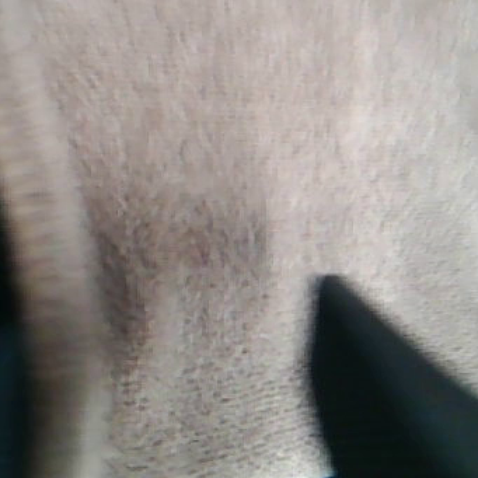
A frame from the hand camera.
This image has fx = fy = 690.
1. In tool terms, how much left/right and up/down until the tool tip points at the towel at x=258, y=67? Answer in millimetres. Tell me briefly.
Go 17 millimetres to the right and 38 millimetres up.
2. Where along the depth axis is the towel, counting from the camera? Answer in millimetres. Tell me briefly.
Maybe 140 millimetres.
